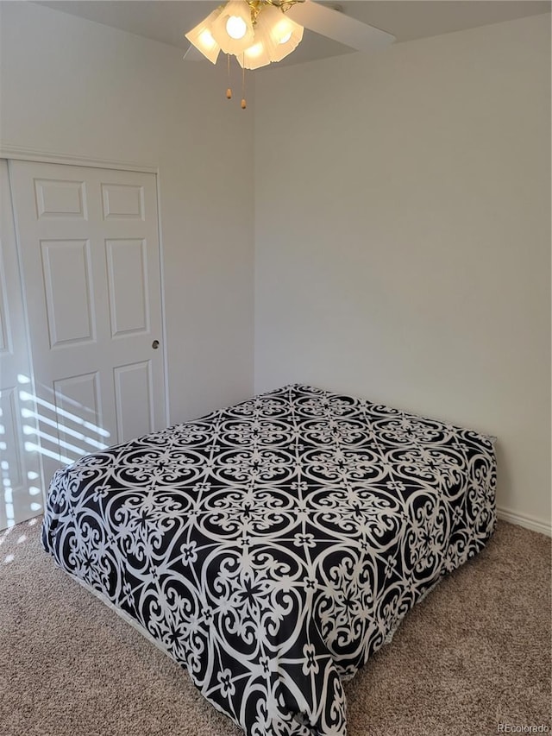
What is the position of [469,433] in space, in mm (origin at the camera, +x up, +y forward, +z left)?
(-341, 2762, -1008)

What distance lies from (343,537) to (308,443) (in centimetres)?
76

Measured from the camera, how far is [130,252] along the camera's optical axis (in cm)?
308

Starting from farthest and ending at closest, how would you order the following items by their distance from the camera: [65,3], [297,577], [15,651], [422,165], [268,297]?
1. [268,297]
2. [422,165]
3. [65,3]
4. [15,651]
5. [297,577]

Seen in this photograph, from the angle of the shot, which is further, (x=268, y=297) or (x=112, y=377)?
(x=268, y=297)

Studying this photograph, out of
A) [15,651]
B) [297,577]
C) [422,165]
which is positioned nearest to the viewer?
[297,577]

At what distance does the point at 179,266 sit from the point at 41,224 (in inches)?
34.4

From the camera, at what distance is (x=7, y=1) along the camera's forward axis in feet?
7.80

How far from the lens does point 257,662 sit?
1.61 m

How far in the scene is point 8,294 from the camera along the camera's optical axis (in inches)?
104

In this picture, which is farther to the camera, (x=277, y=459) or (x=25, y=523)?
(x=25, y=523)

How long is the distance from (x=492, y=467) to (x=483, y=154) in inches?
62.1

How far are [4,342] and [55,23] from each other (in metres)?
1.56

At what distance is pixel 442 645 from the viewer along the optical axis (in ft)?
6.77

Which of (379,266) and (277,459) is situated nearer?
(277,459)

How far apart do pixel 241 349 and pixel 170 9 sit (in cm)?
206

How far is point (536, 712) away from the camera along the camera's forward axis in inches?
70.0

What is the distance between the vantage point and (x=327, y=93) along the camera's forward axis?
3.16 m

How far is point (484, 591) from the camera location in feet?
7.75

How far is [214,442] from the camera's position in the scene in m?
2.58

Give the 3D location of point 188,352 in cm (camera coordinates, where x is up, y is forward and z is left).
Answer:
(10, 350, 58)

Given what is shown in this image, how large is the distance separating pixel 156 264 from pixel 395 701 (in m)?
2.52

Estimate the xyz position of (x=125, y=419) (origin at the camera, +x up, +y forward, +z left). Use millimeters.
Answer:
(-317, 3250, 922)
